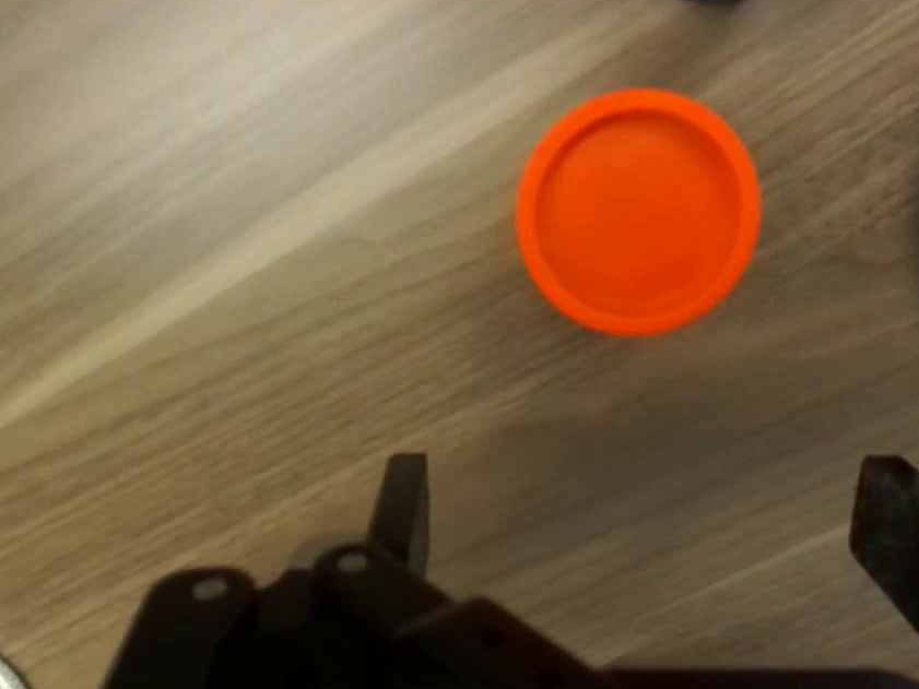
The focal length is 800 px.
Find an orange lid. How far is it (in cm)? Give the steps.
Location: (638, 214)
Edge pixels: (638, 88), (638, 335)
Apparent size = 335 − 88 = 247 px
Physical size ≈ 5.1 cm
Depth = focal length × physical size / apparent size = 800 × 5.1 / 247 = 16.5 cm
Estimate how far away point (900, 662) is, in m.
0.26
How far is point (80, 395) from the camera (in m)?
0.25
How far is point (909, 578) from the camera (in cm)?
13.9
